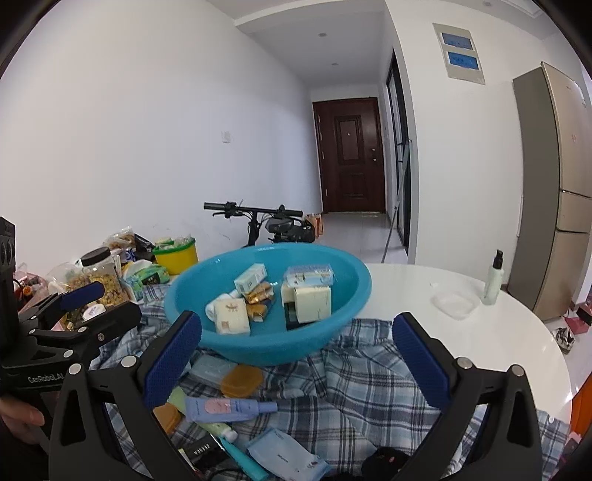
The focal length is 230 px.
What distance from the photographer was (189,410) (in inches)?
7.63

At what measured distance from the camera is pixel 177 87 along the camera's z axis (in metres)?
0.888

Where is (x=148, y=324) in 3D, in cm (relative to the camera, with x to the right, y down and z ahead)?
(-30.9, 16.3, 38.9)

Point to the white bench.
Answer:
(499, 340)

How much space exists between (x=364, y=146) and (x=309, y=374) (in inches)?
164.12

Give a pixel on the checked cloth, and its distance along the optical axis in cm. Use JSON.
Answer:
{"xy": [363, 370], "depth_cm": 27.0}

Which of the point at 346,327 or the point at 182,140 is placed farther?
the point at 182,140

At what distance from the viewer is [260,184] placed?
6.343 ft

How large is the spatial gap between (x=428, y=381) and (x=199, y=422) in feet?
0.868

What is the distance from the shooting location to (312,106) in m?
3.684

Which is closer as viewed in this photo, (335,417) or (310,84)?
(335,417)

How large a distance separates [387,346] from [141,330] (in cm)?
43.0

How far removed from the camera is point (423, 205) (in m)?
1.386

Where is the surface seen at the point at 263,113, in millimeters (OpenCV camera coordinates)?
(-297, -1286, 1898)

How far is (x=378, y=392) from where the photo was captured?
0.237 m

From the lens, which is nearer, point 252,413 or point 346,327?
point 252,413

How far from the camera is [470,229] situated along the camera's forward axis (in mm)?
1308

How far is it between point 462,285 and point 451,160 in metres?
1.222

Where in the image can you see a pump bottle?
[494,281]

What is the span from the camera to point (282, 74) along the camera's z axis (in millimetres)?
2257
